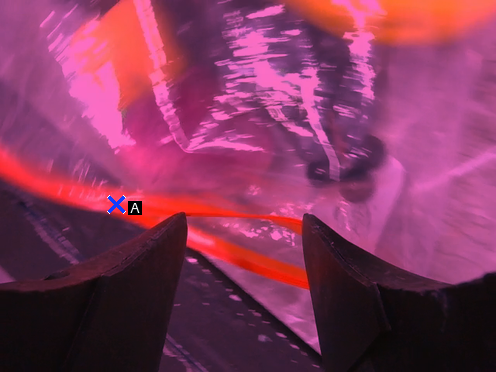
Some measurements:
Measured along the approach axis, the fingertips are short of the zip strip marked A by 1.7 inches.
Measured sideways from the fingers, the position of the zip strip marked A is 3.6 inches left.
